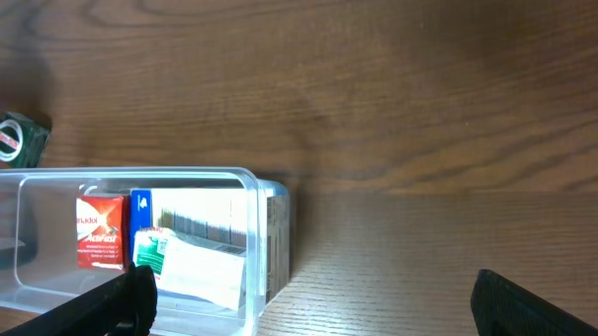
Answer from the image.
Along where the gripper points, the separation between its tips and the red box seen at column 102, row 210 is 21.0 centimeters.
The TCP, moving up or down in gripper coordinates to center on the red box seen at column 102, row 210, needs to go 9.7 centimeters down.
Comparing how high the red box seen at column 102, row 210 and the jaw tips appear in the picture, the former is higher.
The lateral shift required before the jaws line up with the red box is 21.9 centimeters left.
